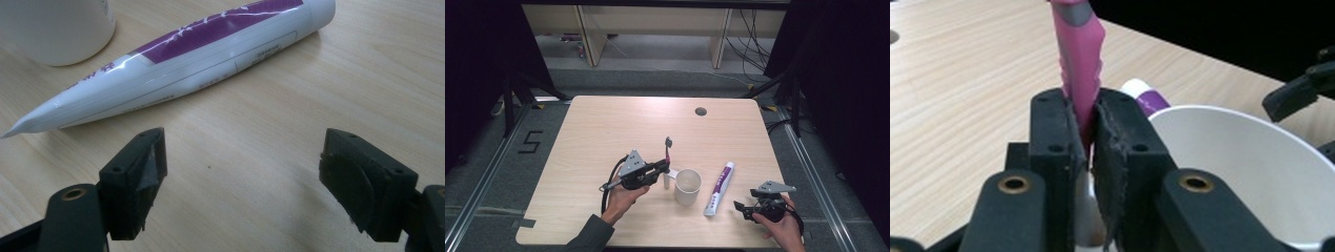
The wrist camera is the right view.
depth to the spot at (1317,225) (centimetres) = 16.7
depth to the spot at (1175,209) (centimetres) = 6.8
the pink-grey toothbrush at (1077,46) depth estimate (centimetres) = 9.1
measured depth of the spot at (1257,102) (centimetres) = 41.7
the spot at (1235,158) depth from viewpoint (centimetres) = 19.2
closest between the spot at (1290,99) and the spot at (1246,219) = spot at (1246,219)
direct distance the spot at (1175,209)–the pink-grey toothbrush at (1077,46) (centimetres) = 4.3
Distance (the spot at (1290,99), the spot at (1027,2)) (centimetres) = 36.9
